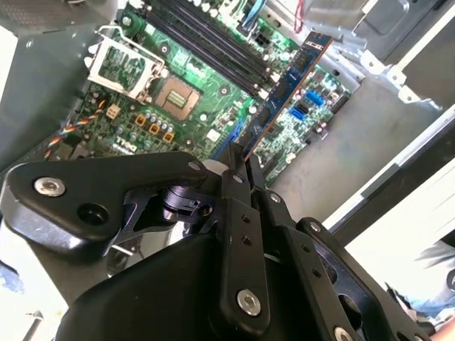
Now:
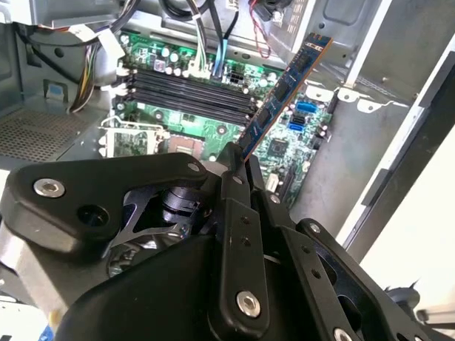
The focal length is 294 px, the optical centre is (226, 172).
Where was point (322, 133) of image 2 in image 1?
[319, 130]
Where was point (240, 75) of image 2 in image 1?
[266, 38]
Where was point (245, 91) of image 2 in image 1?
[265, 57]
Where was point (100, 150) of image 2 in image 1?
[86, 59]
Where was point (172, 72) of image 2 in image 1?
[200, 5]
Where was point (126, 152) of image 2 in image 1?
[111, 77]
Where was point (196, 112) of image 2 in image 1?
[206, 60]
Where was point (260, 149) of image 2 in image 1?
hidden
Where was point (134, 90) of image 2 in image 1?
[149, 8]
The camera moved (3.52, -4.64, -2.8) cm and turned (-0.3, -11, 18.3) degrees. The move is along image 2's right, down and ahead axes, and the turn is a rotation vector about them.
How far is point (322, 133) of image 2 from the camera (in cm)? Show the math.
In image 1: (319, 130)
Lens distortion: small
With the camera's turn undone = (319, 130) rotated by (0.3, 11, -18.3) degrees = (365, 86)
Disparity in y = 86 - 133 = -47 px
Pixels from centre = 86 - 172 = -86 px
Depth = (focal length * move down - pixels from centre * move ahead) / disparity = (294 * (-4.64) - (-86) * (-2.8)) / (-47) = (-1364.16 - 240.8) / (-47) = -1604.96 / (-47) = 34.1 cm
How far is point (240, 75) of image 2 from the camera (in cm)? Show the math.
In image 1: (266, 38)
Lens distortion: small
With the camera's turn undone = (266, 38) rotated by (0.3, 11, -18.3) degrees = (278, 17)
Disparity in y = 17 - 75 = -58 px
Pixels from centre = 17 - 172 = -155 px
Depth = (focal length * move down - pixels from centre * move ahead) / disparity = (294 * (-4.64) - (-155) * (-2.8)) / (-58) = (-1364.16 - 434) / (-58) = -1798.16 / (-58) = 31.0 cm
